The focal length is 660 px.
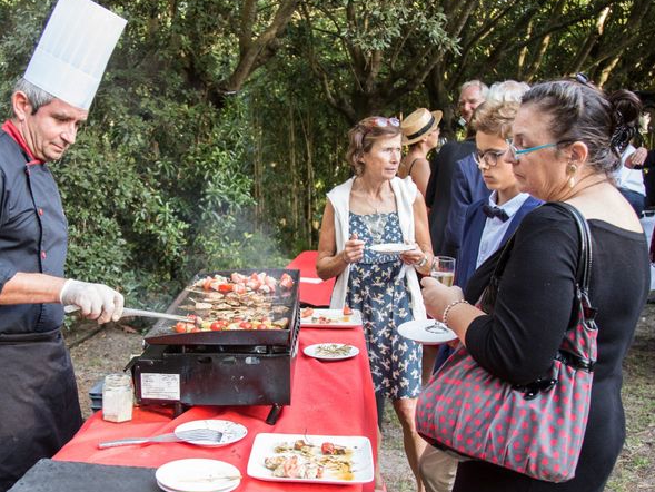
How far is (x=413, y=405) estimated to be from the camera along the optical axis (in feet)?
11.7

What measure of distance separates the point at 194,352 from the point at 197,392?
0.14 meters

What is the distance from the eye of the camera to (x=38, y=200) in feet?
7.63

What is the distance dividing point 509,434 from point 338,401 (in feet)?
2.94

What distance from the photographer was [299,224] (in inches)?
369

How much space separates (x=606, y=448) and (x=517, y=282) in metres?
0.55

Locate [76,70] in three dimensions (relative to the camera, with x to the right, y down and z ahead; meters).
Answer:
(-0.94, -0.66, 2.45)

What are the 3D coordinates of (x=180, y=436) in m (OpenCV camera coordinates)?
(-0.45, 0.58, 1.99)

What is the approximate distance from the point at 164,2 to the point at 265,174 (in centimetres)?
337

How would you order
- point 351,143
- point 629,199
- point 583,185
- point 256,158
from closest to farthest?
point 583,185 → point 351,143 → point 629,199 → point 256,158

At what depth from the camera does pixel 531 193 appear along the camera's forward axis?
1825 millimetres

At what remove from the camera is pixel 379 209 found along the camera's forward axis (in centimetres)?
371

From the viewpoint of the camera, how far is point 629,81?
12407mm

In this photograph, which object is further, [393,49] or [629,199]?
[393,49]

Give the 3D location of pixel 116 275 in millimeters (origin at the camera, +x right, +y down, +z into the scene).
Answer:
(-1851, 258, 5725)

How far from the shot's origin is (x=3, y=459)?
2.29 m

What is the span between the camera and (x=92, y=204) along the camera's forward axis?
5509 millimetres

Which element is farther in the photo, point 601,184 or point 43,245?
point 43,245

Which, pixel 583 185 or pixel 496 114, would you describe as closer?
pixel 583 185

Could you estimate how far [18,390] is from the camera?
231cm

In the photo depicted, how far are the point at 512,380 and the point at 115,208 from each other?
480 centimetres

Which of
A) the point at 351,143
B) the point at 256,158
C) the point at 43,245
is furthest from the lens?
the point at 256,158

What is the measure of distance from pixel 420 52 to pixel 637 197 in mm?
3114
